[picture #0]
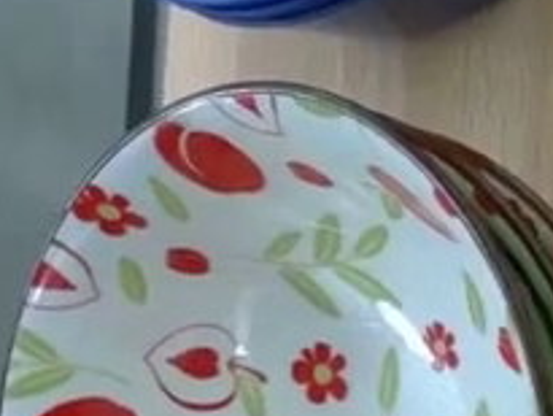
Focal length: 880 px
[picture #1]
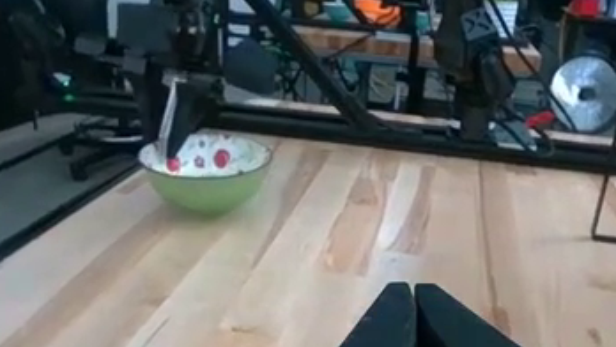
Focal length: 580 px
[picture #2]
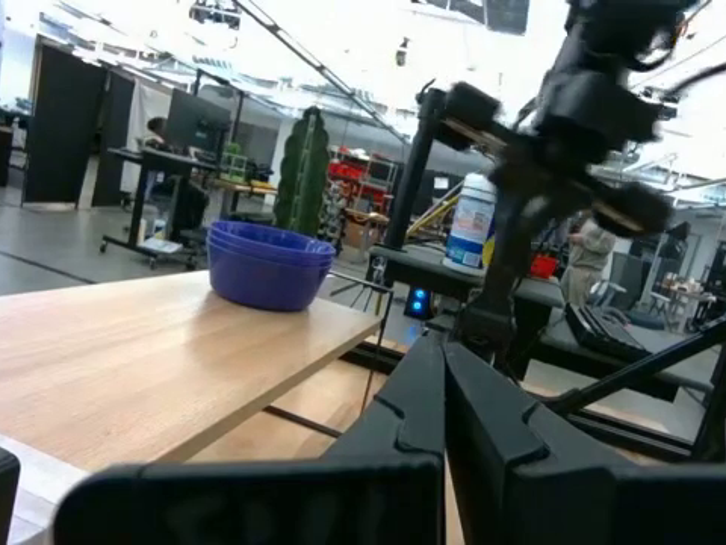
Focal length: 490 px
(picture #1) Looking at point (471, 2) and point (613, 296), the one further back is point (471, 2).
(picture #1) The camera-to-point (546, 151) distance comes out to 72 cm.
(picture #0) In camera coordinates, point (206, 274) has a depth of 17 cm.
